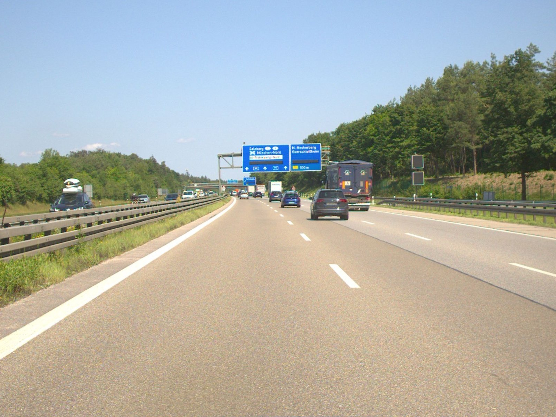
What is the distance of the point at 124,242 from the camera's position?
28.0 meters

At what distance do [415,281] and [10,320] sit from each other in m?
7.81

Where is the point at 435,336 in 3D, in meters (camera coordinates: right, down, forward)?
(1.63, 1.31, 12.27)

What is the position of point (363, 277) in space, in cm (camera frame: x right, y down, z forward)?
(145, 115, 2016)

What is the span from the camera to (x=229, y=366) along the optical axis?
10.1 metres

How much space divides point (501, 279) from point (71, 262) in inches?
306

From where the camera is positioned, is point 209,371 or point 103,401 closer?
point 103,401

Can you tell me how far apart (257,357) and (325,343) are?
1204mm

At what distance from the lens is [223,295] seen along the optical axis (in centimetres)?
1686

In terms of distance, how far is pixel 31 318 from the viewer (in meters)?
13.8

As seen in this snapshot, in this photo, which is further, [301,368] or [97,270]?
[97,270]

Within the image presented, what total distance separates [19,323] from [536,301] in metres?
6.92

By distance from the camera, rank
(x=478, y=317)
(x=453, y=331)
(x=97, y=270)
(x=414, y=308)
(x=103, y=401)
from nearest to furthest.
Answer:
(x=103, y=401) → (x=453, y=331) → (x=478, y=317) → (x=414, y=308) → (x=97, y=270)

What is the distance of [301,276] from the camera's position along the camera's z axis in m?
20.7

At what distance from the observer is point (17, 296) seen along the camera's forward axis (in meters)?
16.0

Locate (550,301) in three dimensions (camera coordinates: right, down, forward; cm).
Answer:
(368, 125, 1607)

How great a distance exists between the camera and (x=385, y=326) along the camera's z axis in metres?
13.2

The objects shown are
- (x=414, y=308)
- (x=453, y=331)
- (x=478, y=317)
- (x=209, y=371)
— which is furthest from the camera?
(x=414, y=308)

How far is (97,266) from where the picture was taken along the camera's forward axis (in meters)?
22.7

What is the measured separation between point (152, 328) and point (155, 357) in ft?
7.45

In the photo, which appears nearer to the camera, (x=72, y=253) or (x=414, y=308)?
(x=414, y=308)

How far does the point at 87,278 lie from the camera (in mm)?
19609

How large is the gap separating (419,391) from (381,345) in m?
2.63
